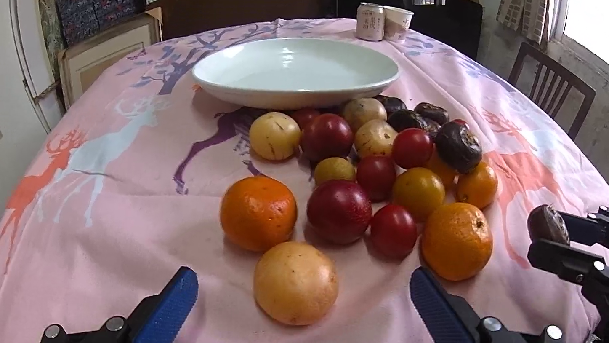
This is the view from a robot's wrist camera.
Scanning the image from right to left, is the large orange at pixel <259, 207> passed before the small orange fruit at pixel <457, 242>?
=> No
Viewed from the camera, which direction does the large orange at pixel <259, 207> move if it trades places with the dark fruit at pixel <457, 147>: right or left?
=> Right
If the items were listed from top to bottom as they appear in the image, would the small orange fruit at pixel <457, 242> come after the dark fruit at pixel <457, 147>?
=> Yes
